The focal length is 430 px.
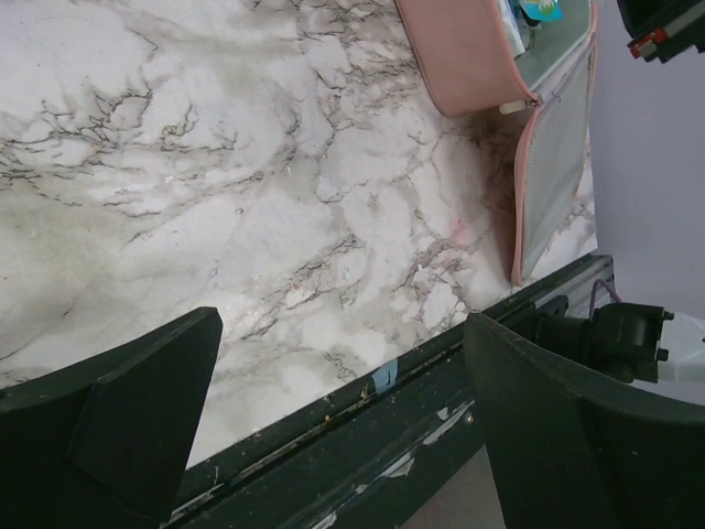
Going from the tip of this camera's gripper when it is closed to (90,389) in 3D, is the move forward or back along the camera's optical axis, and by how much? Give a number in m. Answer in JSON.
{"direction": "back", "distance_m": 0.071}

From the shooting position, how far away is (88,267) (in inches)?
8.86

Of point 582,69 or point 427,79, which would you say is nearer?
point 427,79

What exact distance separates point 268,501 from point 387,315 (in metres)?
0.172

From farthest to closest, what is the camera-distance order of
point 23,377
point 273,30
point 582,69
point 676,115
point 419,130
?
1. point 676,115
2. point 582,69
3. point 419,130
4. point 273,30
5. point 23,377

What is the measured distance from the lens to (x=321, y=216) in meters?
0.331

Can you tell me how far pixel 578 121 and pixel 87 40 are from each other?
52.2cm

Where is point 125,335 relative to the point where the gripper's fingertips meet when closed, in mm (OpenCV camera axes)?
(-121, 18, 88)

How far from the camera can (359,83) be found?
1.170 ft

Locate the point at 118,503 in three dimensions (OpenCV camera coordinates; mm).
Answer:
(-48, 47, 87)

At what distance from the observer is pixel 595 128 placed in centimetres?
73.1

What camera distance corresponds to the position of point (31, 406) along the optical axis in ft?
0.215

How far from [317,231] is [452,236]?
0.177 m

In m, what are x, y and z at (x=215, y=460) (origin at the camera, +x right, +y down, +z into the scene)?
(-0.091, 0.123, 0.278)

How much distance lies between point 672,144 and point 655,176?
0.169 feet

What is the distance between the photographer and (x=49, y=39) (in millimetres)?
212

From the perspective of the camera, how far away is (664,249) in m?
0.709

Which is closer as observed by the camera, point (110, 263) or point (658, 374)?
point (110, 263)

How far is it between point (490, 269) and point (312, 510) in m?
0.318

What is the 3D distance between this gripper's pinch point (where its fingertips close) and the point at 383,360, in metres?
0.242

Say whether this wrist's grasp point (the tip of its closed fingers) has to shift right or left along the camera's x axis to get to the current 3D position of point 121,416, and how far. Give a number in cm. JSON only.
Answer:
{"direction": "left", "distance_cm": 4.1}

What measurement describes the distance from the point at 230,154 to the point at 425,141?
20.8 centimetres

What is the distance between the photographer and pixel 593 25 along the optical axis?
496 mm

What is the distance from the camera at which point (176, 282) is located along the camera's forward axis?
257mm

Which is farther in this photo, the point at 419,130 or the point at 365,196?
the point at 419,130

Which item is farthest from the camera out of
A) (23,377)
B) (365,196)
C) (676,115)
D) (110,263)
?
(676,115)

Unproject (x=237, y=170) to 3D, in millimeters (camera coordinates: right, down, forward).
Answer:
(-77, -65, 282)
